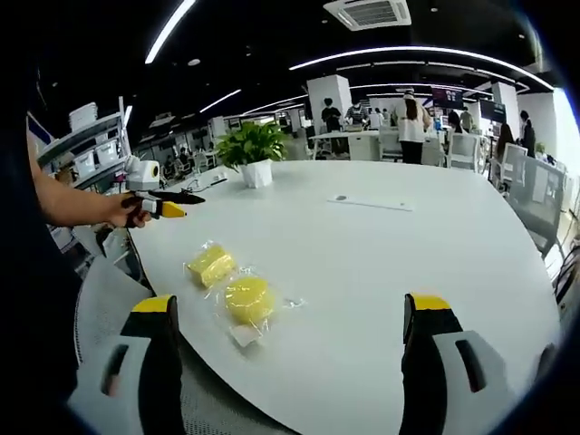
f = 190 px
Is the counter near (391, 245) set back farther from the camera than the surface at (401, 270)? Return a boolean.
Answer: True
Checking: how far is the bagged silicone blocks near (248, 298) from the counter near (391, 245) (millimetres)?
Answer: Looks like 309 millimetres.
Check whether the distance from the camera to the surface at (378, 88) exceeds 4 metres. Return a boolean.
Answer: True
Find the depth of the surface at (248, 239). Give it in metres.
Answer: The surface at (248, 239) sits about 0.499 metres away.
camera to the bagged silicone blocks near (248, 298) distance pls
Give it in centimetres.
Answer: Approximately 26.7 centimetres.
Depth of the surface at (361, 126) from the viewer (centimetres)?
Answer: It's roughly 358.1 centimetres from the lens.
